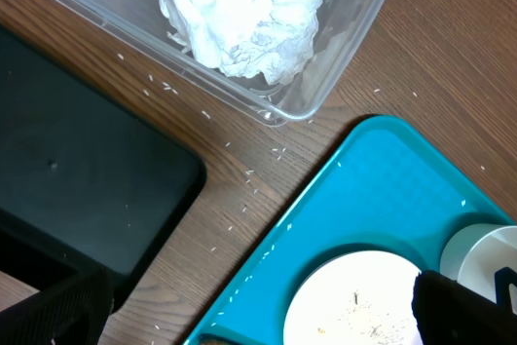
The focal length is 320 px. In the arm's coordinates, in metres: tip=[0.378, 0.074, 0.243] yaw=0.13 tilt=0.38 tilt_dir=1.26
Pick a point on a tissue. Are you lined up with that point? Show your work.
Tissue: pixel (246, 32)
Spot straight below the gripper: (224, 174)
Offset right in the image ≈ 0.020 m
Offset up in the image ≈ 0.138 m
Image right, in the arm's axes = (cos(yaw), sin(yaw)) = (cos(0.13), sin(0.13)) = (0.992, 0.130)
Image up, in the arm's axes = (-sin(yaw), cos(yaw)) = (-0.130, 0.992)
Move = offset right × image right + offset up × image up = 0.020 × (0.992, 0.130) + 0.138 × (-0.130, 0.992) = (0.002, 0.139) m
Goal = tip + move = (0.378, 0.074) + (0.002, 0.139) = (0.380, 0.213) m
Distance to move = √(0.002² + 0.139²) = 0.139 m
Lined up (within 0.02 m)? 0.139 ≥ 0.02, so no
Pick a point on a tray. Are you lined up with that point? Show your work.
Tray: pixel (389, 199)
Spot straight below the gripper: (224, 174)
Offset right in the image ≈ 0.190 m
Offset up in the image ≈ -0.031 m
Image right, in the arm's axes = (cos(yaw), sin(yaw)) = (cos(0.13), sin(0.13)) = (0.992, 0.130)
Image up, in the arm's axes = (-sin(yaw), cos(yaw)) = (-0.130, 0.992)
Move = offset right × image right + offset up × image up = 0.190 × (0.992, 0.130) + (-0.031) × (-0.130, 0.992) = (0.193, -0.006) m
Goal = tip + move = (0.378, 0.074) + (0.193, -0.006) = (0.571, 0.068) m
Distance to move = √(0.193² + (-0.006)²) = 0.193 m
Lined up (within 0.02 m)? 0.193 ≥ 0.02, so no
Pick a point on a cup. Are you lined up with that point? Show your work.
Cup: pixel (487, 248)
Spot straight below the gripper: (224, 174)
Offset right in the image ≈ 0.281 m
Offset up in the image ≈ -0.078 m
Image right, in the arm's axes = (cos(yaw), sin(yaw)) = (cos(0.13), sin(0.13)) = (0.992, 0.130)
Image up, in the arm's axes = (-sin(yaw), cos(yaw)) = (-0.130, 0.992)
Move = offset right × image right + offset up × image up = 0.281 × (0.992, 0.130) + (-0.078) × (-0.130, 0.992) = (0.289, -0.041) m
Goal = tip + move = (0.378, 0.074) + (0.289, -0.041) = (0.667, 0.033) m
Distance to move = √(0.289² + (-0.041)²) = 0.292 m
Lined up (within 0.02 m)? 0.292 ≥ 0.02, so no
